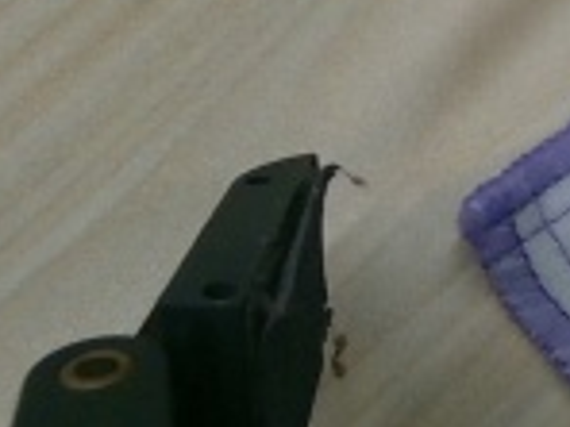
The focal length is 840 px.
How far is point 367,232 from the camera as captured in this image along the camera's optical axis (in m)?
0.124

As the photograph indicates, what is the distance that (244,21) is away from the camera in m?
0.134

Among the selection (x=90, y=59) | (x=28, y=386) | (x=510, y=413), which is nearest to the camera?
(x=28, y=386)

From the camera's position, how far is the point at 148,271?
12.7cm

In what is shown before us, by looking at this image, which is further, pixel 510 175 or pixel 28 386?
pixel 510 175

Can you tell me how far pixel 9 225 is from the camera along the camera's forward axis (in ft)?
0.434

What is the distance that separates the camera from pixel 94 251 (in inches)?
5.09

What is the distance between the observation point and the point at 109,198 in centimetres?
13.1

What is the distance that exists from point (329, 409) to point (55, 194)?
52 millimetres

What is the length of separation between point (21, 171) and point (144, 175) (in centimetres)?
1.8

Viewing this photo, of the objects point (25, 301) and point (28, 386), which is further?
point (25, 301)

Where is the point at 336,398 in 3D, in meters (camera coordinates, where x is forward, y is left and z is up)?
(0.119, -0.008, -0.026)

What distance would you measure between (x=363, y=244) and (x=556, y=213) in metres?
0.029

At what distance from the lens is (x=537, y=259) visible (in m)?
0.119

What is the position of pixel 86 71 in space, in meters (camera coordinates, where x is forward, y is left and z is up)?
(0.136, 0.030, 0.022)

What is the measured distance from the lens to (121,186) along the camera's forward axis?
13.1cm

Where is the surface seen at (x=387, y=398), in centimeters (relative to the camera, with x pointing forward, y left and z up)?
(11.8, -1.5, -2.6)

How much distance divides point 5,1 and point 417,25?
66 mm

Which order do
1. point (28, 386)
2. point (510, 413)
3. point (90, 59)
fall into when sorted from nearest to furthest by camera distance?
1. point (28, 386)
2. point (510, 413)
3. point (90, 59)

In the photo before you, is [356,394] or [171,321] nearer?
[171,321]

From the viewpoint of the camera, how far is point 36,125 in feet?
0.444
